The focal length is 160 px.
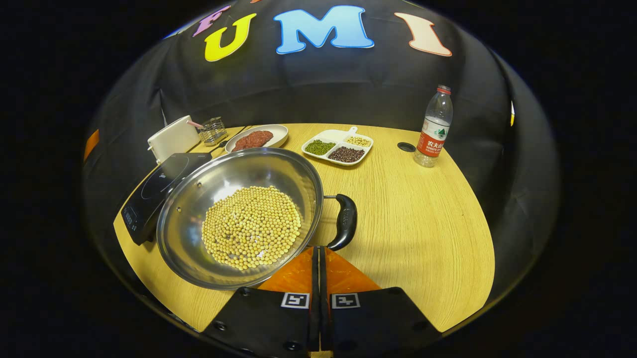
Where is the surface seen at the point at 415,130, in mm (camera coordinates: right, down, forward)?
(369, -232, 503)

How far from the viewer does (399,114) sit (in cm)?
48.2

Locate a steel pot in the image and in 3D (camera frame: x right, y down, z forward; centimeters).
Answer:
[199, 209], at (-22.7, 5.5, 23.4)

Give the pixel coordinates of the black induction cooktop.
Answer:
[152,186]

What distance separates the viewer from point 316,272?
0.317 ft

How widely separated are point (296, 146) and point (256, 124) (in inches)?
13.85

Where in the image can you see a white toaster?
[171,139]

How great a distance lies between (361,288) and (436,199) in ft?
0.890

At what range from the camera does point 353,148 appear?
0.391 metres

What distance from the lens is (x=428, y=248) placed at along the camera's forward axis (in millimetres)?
180

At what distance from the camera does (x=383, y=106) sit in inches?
18.85

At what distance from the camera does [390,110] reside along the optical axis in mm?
483

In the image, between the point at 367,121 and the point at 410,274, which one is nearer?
the point at 410,274

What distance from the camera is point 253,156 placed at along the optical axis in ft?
0.947

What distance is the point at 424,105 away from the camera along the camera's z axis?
42.3 cm

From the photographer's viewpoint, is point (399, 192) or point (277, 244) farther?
point (399, 192)

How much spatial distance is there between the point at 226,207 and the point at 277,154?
14.5 centimetres

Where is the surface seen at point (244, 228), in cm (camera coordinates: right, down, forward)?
(-11.8, 8.1, 22.2)

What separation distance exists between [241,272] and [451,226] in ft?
1.128

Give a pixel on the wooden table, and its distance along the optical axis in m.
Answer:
(423, 223), 0.217 m

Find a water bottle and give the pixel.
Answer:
[434, 127]

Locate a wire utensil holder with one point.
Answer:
[214, 130]
